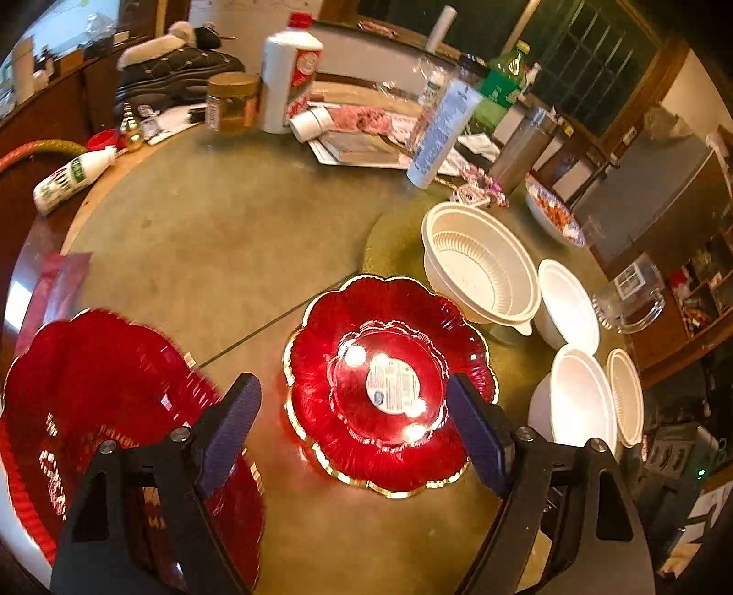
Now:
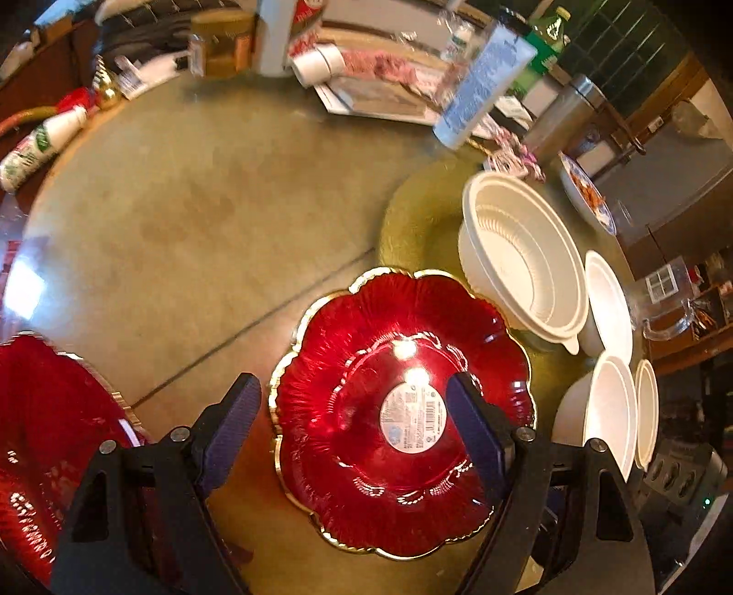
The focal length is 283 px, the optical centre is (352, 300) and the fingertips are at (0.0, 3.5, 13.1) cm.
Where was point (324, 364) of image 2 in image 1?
[320, 346]
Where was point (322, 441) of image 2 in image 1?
[322, 401]
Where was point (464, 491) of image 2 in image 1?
[439, 446]
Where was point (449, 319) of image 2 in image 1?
[417, 312]
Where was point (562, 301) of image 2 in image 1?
[518, 299]
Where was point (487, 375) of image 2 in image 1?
[449, 354]
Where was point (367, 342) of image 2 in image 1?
[353, 328]
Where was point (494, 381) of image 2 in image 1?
[456, 358]
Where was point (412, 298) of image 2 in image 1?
[385, 297]
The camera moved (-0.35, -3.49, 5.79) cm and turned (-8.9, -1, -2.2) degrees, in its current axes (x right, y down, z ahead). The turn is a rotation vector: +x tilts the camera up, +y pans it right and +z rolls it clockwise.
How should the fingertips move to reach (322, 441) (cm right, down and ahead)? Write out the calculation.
Same point in image 1: (322, 401)
Lens distortion: too large to triangulate
Estimated depth ≈ 12.6 cm
Right of the camera ≈ -1.5 cm
Down from the camera ≈ 6.9 cm
Offset = (right, down, depth) - fingertips = (-1.5, 6.9, 12.6) - (0.0, 3.5, 13.1) = (-1.5, 3.4, -0.5) cm
Between the fingers? no
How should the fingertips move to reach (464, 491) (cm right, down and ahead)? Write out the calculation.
Same point in image 1: (439, 446)
Lens distortion: too large to triangulate
Estimated depth ≈ 13.1 cm
Right of the camera ≈ 6.7 cm
Down from the camera ≈ 11.5 cm
Offset = (right, down, depth) - fingertips = (6.7, 11.5, 13.1) - (0.0, 3.5, 13.1) = (6.7, 8.0, 0.0) cm
Between the fingers? no
